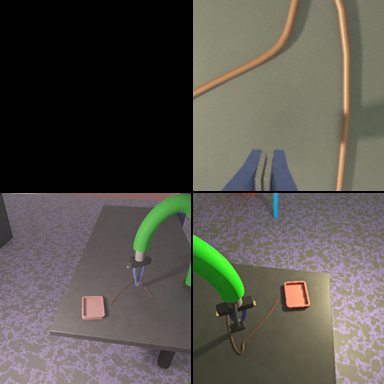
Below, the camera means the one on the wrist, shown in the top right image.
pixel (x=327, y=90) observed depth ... 0.127m
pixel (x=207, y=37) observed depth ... 0.117m
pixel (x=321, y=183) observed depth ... 0.142m
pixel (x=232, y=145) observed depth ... 0.133m
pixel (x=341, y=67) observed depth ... 0.123m
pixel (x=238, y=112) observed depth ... 0.128m
